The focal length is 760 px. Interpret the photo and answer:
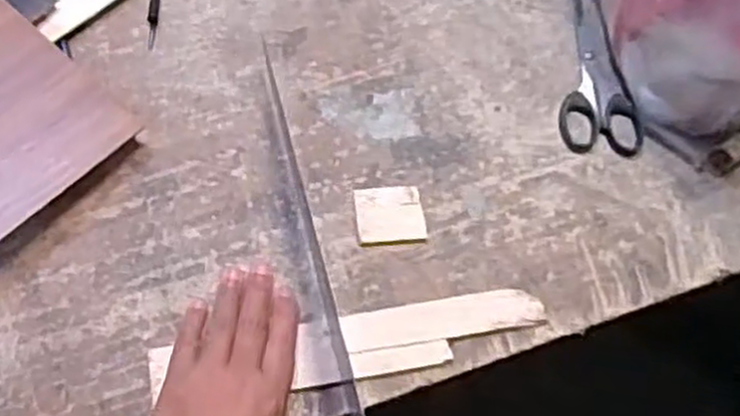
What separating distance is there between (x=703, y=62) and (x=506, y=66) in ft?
0.438

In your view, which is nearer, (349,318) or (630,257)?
(349,318)

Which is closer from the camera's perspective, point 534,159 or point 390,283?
point 390,283

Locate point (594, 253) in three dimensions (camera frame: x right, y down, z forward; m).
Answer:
(0.148, 0.029, 0.577)

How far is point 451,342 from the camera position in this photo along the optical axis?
0.532 m

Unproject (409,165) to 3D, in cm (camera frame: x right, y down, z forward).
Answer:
(2.6, -3.3, 58.6)

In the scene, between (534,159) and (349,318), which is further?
(534,159)

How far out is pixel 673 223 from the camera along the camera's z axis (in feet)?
1.951

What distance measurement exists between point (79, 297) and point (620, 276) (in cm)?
37.0

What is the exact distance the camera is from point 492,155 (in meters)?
0.600

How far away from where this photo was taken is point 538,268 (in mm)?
568

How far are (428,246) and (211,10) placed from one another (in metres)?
0.262

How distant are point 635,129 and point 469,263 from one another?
0.557 feet

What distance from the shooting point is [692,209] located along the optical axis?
1.972 feet

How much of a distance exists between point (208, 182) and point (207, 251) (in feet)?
0.180

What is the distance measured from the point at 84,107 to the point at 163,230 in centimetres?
11.6

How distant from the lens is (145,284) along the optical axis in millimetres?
518

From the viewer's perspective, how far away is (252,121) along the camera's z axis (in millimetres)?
581

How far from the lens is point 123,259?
0.522 m

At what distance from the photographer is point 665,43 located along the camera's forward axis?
577mm

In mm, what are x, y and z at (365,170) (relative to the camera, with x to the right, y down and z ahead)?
(-6, -28, 579)
